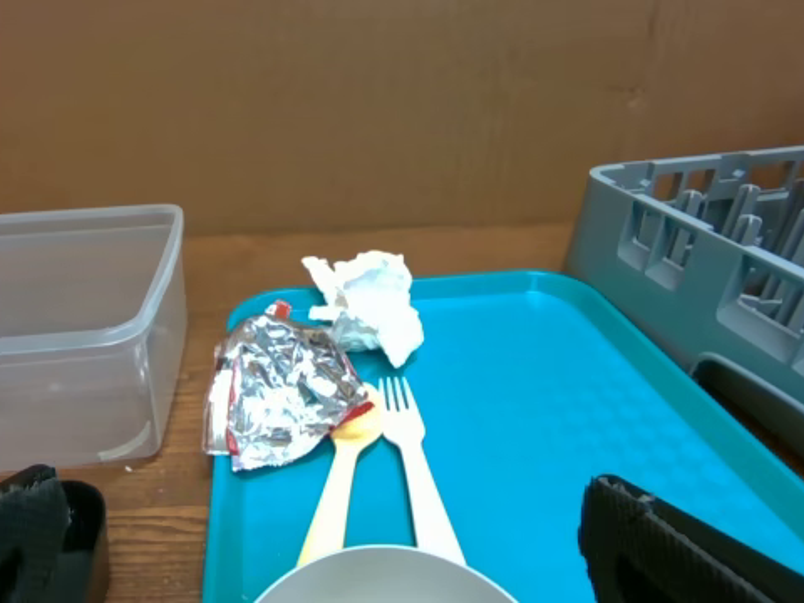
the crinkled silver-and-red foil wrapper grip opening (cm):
9.7
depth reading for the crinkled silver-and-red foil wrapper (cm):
31.5
